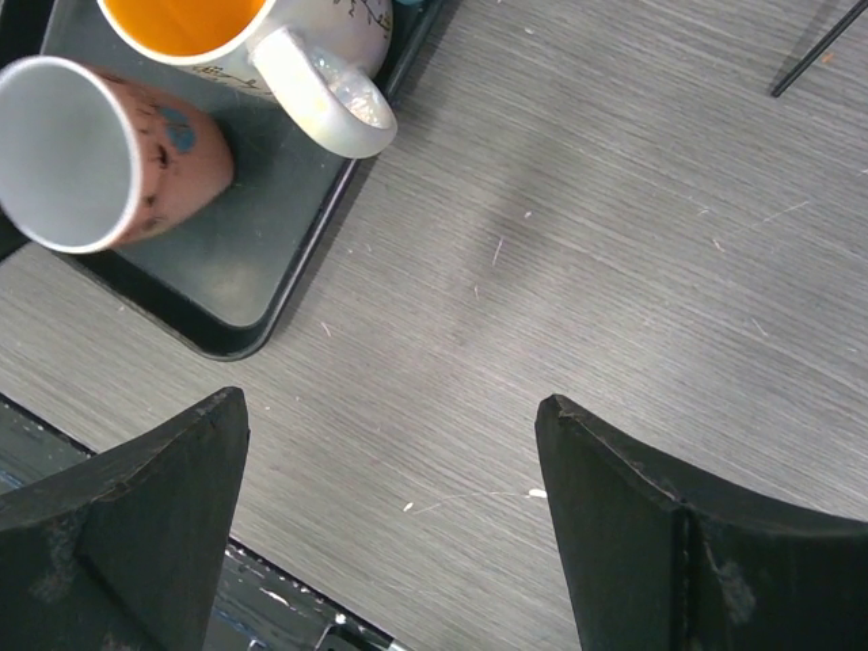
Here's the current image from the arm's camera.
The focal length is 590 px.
The lateral correction needed for the black tray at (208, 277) is to the left.
From the viewpoint of this photo, the black tray is 37.4 cm away.
